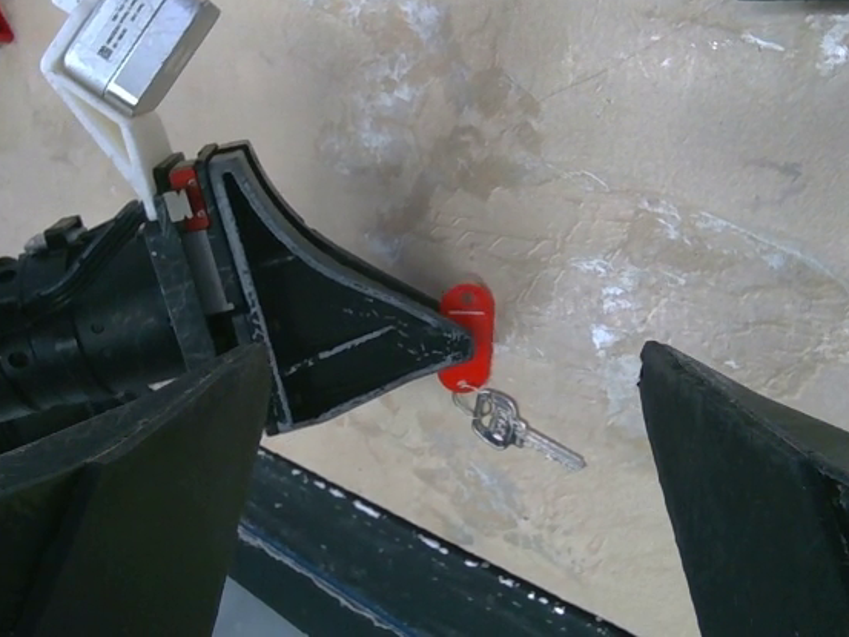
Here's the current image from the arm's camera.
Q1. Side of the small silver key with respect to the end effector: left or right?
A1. Right

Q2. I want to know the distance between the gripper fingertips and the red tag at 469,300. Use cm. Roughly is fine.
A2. About 13 cm

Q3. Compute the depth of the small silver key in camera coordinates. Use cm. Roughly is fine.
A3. About 29 cm

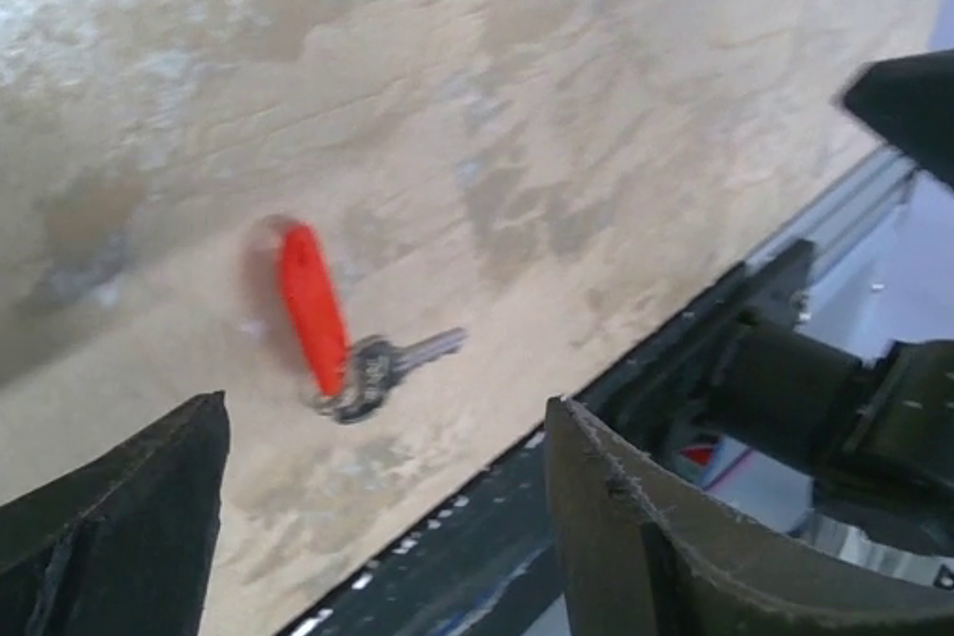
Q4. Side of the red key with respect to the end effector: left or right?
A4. Left

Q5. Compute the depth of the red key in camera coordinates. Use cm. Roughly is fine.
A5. About 19 cm

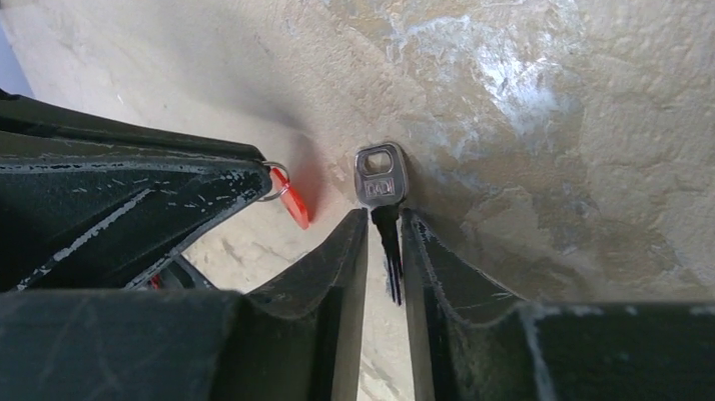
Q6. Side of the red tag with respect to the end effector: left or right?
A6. Left

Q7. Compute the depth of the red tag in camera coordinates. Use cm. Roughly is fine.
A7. About 19 cm

